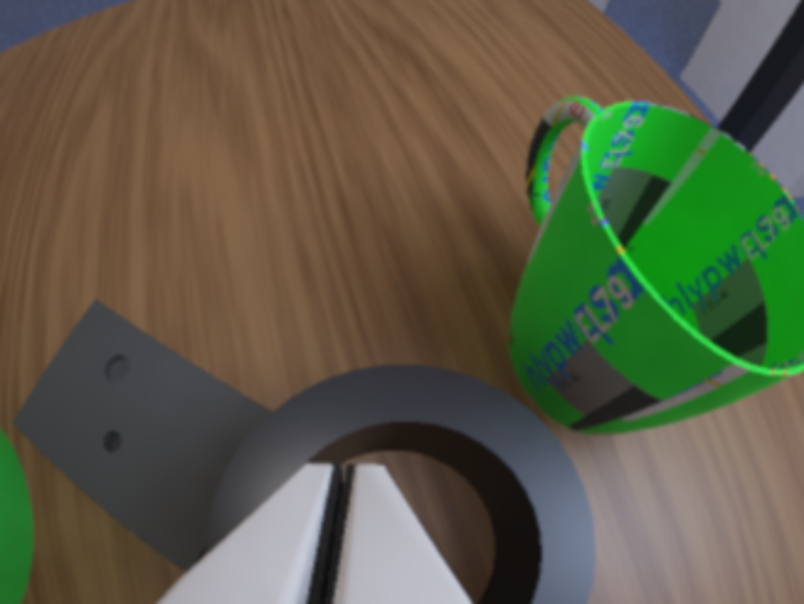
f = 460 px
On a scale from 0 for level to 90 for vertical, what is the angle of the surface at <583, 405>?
83°
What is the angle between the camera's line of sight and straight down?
29°
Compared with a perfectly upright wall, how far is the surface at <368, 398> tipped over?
90°
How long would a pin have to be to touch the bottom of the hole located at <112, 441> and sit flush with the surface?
8 millimeters
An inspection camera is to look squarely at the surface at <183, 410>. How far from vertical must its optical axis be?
0°
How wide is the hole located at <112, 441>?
9 millimeters
